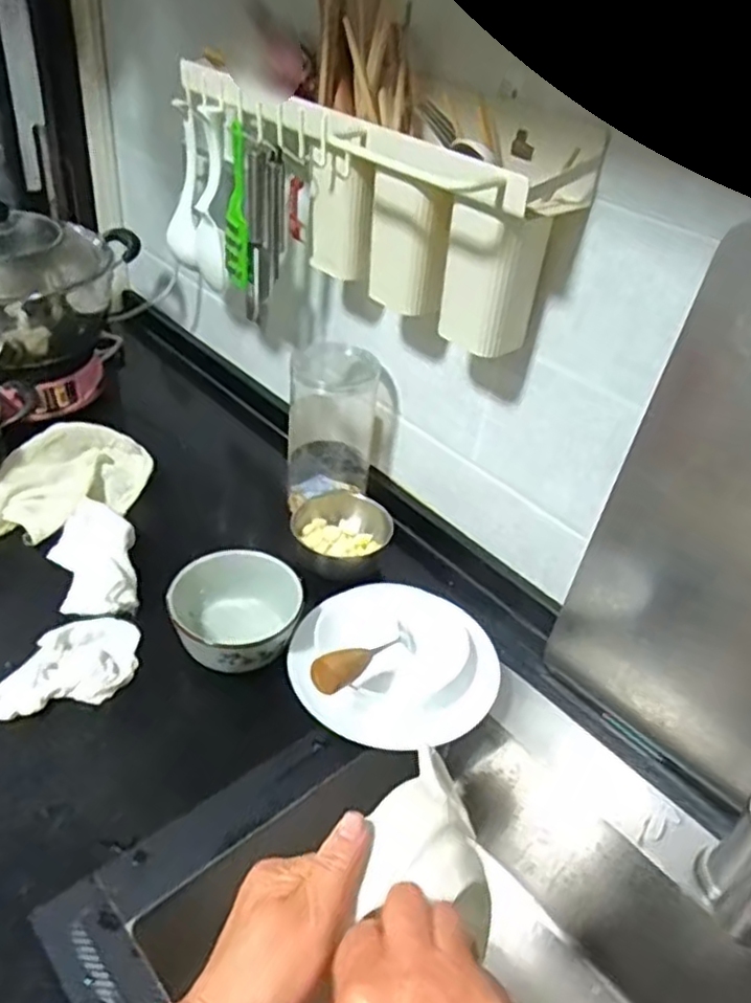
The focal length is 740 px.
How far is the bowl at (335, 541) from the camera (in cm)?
81.0
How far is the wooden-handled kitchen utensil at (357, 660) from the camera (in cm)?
66.3
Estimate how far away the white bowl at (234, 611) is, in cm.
70.9
